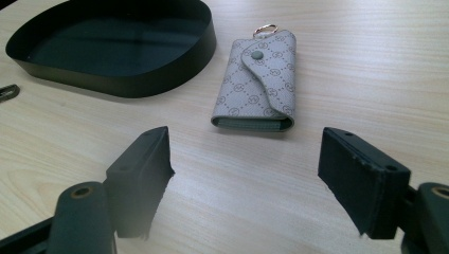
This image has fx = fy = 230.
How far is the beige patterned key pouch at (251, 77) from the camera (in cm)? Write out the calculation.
True size ≈ 5.9 cm
Edges: (224, 75), (293, 80)
Size in the image = √((293 - 224)² + (80 - 75)²) = 69 px
Depth = focal length · true size / size in the image = 230 · 5.9 / 69 = 19.7 cm
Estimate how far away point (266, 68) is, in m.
0.190
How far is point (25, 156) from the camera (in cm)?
21.5
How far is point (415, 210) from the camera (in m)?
0.060
